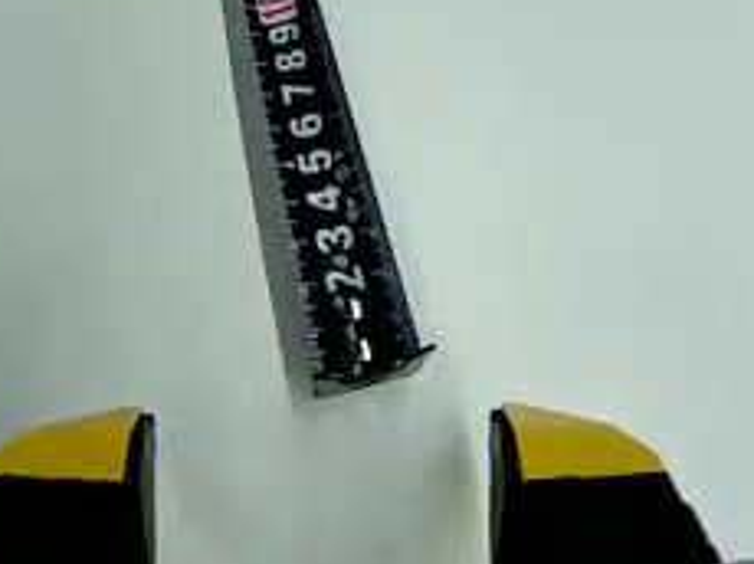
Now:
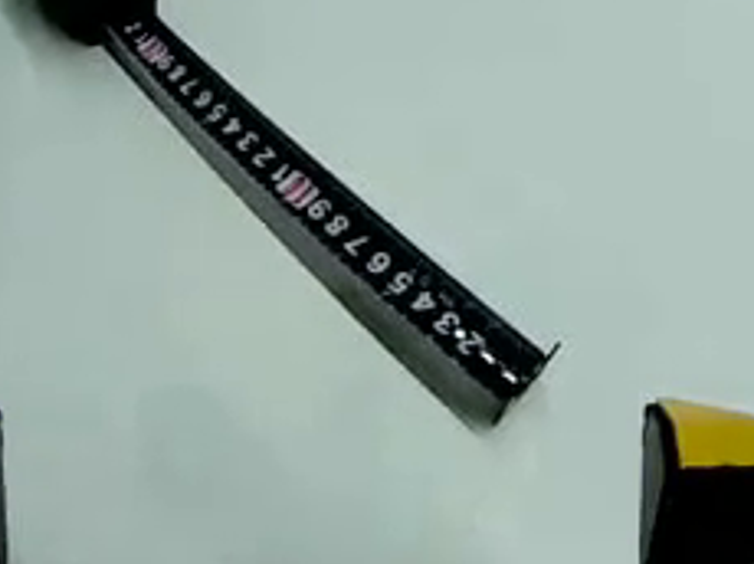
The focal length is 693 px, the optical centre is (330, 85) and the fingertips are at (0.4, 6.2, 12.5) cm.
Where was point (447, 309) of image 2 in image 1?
[345, 222]
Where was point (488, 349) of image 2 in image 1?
[360, 299]
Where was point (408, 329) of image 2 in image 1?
[281, 225]
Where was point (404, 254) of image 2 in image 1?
[339, 131]
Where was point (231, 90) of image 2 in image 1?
out of view
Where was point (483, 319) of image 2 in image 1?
[377, 259]
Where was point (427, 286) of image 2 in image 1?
[341, 182]
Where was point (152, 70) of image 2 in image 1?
out of view
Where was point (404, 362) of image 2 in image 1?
[265, 260]
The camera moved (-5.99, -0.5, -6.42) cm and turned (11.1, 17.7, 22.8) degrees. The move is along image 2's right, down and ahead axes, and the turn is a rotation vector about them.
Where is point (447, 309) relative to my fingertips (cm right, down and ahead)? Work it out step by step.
Match in image 1: (345, 222)
Lens distortion: small
Corrected for the turn = (345, 222) rotated by (-11.1, -17.7, -22.8) degrees = (212, 399)
Disparity in x = 212 − 447 = -235 px
Pixels from centre = 212 − 330 = -118 px
Depth = (focal length × move right − pixels from centre × move ahead) / disparity = (693 × (-5.99) − (-118) × (-6.42)) / (-235) = (-4151.07 − 757.56) / (-235) = -4908.63 / (-235) = 20.9 cm
Right of the camera ≈ 3.7 cm
Down from the camera ≈ 7.1 cm
From the fingertips = (right, down, depth) − fingertips = (3.7, 7.1, 20.9) − (0.4, 6.2, 12.5) = (3.3, 0.9, 8.4) cm
Is that point where the fingertips would close? no
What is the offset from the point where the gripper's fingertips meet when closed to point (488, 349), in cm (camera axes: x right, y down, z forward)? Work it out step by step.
Match in image 1: (360, 299)
Lens distortion: large, but it mostly cancels out here
Corrected for the turn = (360, 299) rotated by (-11.1, -17.7, -22.8) degrees = (260, 472)
Disparity in x = 260 − 488 = -228 px
Pixels from centre = 260 − 330 = -70 px
Depth = (focal length × move right − pixels from centre × move ahead) / disparity = (693 × (-5.99) − (-70) × (-6.42)) / (-228) = (-4151.07 − 449.4) / (-228) = -4600.47 / (-228) = 20.2 cm
Right of the camera ≈ 4.9 cm
Down from the camera ≈ 8.3 cm
From the fingertips = (right, down, depth) − fingertips = (4.9, 8.3, 20.2) − (0.4, 6.2, 12.5) = (4.5, 2.1, 7.7) cm
Is that point where the fingertips would close? no
